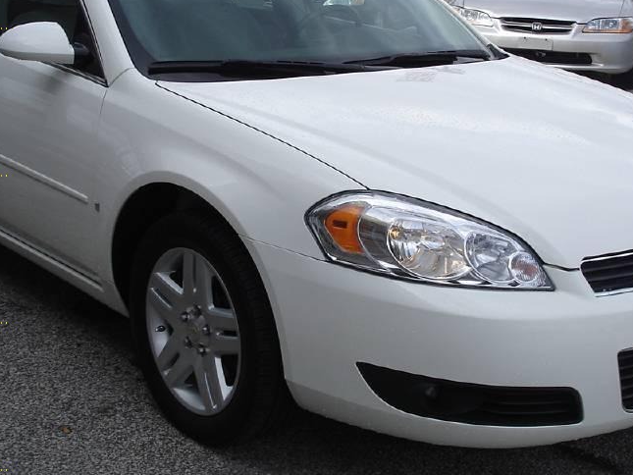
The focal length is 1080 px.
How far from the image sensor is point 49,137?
12.5ft

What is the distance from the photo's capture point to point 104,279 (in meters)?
3.71

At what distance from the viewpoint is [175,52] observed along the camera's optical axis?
3635 mm

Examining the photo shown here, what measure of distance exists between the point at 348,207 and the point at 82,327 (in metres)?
1.90

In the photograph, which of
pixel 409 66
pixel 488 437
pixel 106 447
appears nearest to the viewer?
pixel 488 437

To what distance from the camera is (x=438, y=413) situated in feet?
9.33

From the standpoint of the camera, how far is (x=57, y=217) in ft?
12.7

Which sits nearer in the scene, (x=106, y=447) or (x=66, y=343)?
(x=106, y=447)

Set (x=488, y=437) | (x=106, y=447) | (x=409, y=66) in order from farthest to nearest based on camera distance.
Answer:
(x=409, y=66)
(x=106, y=447)
(x=488, y=437)

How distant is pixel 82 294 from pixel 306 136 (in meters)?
1.99

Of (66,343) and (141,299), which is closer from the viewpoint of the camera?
(141,299)

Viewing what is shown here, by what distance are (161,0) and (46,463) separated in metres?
1.63

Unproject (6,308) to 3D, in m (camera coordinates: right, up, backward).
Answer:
(-1.30, -0.30, -4.56)

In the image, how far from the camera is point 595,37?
32.7 feet

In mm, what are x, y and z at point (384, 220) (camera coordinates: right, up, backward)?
(175, 45, -2813)

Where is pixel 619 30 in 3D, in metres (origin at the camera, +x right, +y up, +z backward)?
(2.81, 1.92, -10.05)

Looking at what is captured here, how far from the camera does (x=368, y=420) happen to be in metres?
2.93

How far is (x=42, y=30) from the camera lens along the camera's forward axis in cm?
366

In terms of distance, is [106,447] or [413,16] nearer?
[106,447]

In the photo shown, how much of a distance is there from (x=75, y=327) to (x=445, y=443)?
1986 mm

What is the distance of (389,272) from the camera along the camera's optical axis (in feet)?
9.11

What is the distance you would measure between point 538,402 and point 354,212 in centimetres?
68

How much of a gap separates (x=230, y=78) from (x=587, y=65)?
281 inches
